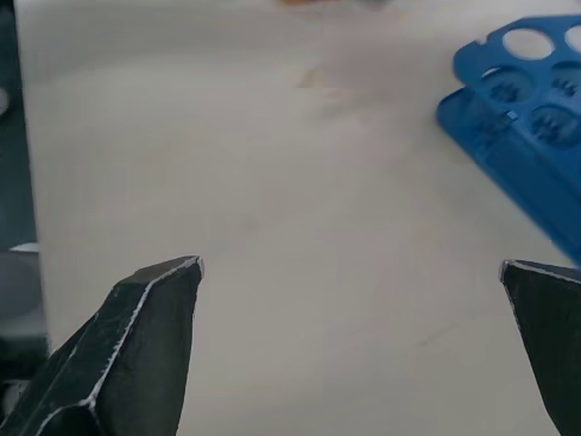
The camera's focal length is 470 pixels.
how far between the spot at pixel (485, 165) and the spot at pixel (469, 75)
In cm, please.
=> About 5 cm.
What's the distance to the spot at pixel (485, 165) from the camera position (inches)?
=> About 11 in.
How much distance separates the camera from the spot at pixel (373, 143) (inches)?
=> About 11 in.
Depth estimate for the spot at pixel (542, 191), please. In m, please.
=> About 0.24 m.
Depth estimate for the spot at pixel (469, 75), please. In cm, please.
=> About 26 cm.
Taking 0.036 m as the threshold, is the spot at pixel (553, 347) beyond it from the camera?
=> Yes.
